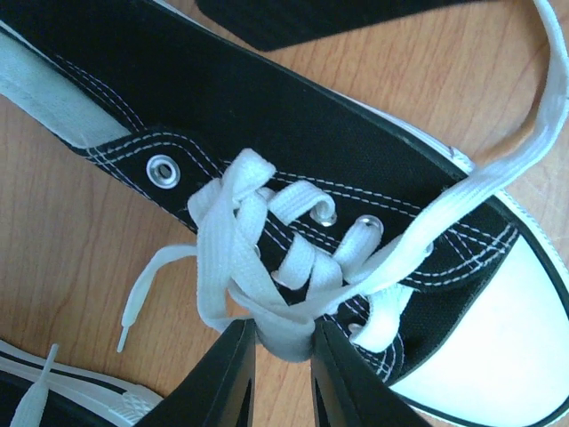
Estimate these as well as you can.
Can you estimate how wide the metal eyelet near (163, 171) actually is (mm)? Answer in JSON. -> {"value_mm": 10}
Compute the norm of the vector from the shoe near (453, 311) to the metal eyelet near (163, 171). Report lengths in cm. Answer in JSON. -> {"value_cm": 10.1}
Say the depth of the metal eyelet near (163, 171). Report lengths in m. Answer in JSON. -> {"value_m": 0.101}
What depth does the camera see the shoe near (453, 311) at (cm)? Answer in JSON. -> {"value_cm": 11.1}
